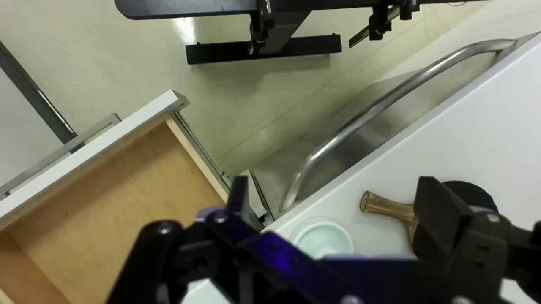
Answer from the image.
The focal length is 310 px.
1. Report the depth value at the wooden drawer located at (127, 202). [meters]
0.593 m
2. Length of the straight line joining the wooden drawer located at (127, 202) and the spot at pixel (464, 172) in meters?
0.600 m
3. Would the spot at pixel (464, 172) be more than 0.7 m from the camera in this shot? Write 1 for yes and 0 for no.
0
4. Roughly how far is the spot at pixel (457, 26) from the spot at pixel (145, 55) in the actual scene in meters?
1.221 m
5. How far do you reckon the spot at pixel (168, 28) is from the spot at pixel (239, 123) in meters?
0.411 m
